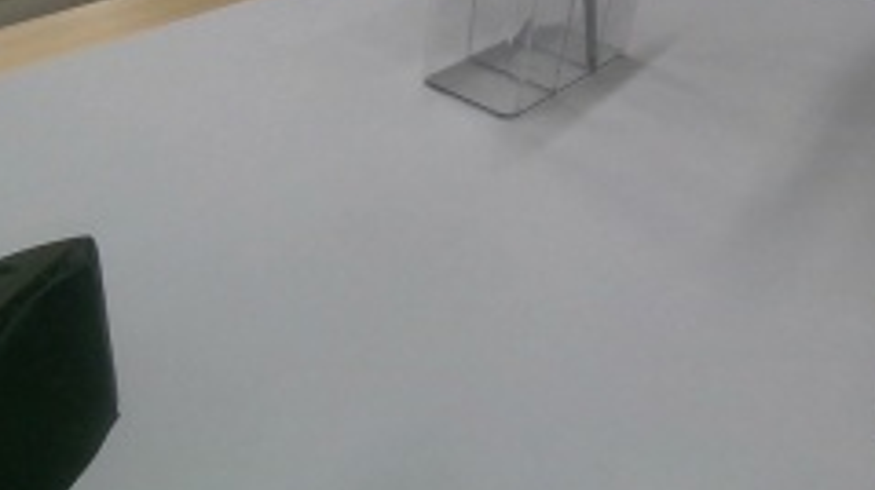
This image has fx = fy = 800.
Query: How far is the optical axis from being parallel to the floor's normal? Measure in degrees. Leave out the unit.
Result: 52
